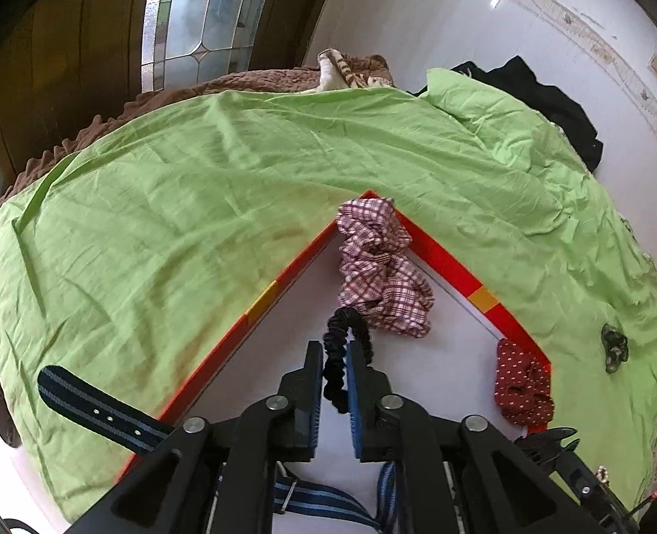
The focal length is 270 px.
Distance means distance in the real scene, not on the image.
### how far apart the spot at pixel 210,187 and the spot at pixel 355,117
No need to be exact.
25 centimeters

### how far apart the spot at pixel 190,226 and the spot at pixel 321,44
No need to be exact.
98 centimeters

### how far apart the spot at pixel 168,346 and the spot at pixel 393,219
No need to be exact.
16 centimeters

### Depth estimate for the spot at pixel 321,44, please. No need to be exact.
74 centimeters

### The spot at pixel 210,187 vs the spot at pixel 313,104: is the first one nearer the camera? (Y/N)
Y

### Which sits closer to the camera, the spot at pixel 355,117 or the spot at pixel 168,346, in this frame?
The spot at pixel 168,346

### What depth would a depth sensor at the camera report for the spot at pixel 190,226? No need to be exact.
17 centimeters

